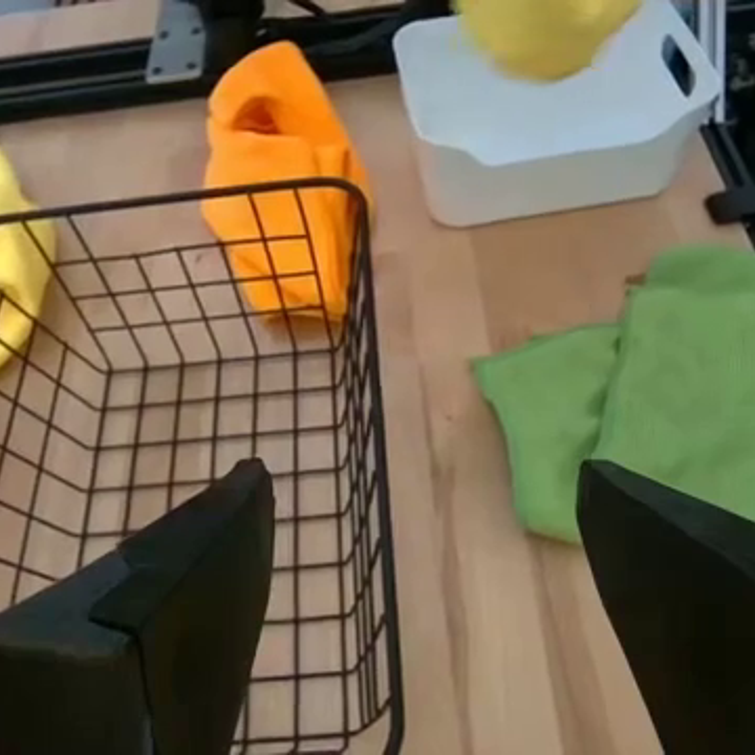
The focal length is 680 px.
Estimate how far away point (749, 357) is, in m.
0.392
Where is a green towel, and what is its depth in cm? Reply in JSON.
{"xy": [684, 391], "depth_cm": 37.9}
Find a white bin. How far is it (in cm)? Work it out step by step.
Location: (611, 145)
Endpoints: (414, 128), (718, 78)
Apparent span = √((718 - 414)² + (128 - 78)²) = 308 px
Actual span ≈ 20.9 cm
Distance = focal length · actual span / apparent span = 680 · 20.9 / 308 = 46.1 cm
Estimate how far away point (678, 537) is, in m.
0.077
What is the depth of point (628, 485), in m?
0.092
